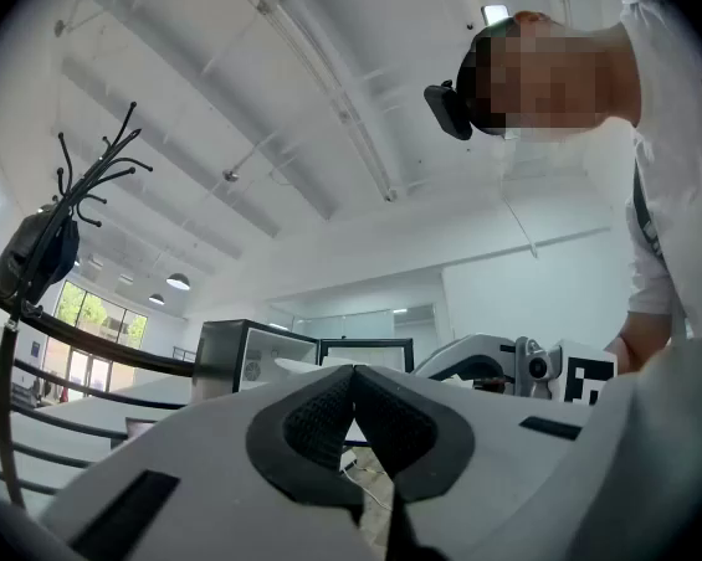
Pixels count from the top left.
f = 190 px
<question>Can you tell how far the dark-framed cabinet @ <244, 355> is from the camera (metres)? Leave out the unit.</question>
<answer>0.587</answer>
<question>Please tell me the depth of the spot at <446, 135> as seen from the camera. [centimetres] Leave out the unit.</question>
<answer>213.0</answer>
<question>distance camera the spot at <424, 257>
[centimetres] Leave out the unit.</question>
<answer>248.5</answer>
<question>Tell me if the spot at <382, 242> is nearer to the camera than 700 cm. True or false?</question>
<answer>true</answer>
